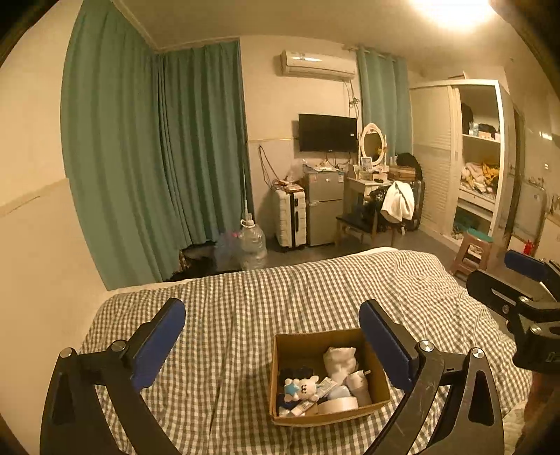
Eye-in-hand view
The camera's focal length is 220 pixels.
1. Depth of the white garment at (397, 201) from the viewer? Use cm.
The white garment at (397, 201) sits about 135.0 centimetres away.
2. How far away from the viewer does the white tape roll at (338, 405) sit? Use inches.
That's 11.4 inches.
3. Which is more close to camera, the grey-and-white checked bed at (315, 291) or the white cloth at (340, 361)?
The white cloth sits closer.
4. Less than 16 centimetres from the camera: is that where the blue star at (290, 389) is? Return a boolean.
False
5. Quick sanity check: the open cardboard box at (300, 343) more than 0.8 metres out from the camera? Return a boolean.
False
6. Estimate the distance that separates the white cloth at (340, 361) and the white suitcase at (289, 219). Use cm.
Best guess: 177.8 centimetres.
